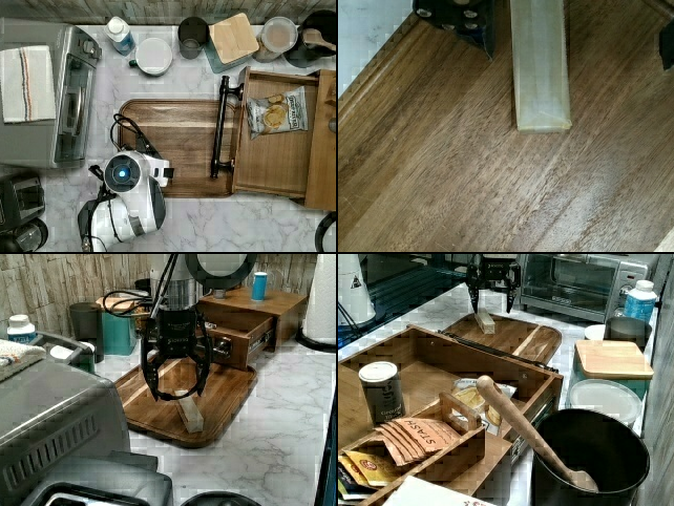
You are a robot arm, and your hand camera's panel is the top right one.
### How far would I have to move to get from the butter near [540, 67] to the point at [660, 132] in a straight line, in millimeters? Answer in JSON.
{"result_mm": 93}

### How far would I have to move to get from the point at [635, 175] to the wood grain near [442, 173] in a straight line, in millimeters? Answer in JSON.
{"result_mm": 129}

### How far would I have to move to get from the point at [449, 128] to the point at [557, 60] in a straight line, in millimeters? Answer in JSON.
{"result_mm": 86}

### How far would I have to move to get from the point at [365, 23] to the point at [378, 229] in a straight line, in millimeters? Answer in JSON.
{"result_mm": 152}

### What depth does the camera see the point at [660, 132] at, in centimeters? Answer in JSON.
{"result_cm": 21.4}

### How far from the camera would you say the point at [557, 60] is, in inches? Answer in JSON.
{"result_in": 7.7}

